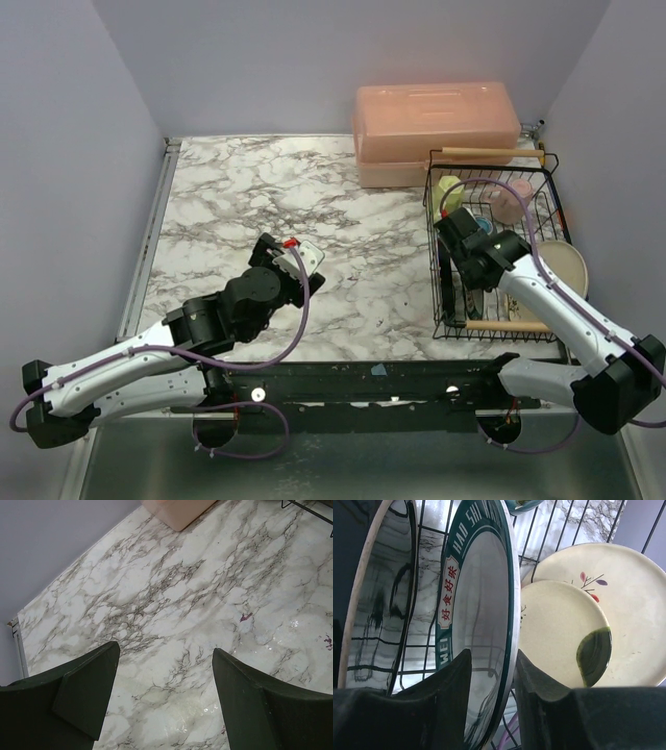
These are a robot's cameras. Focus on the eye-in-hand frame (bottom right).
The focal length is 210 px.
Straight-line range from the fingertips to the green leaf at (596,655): 14.3 cm.
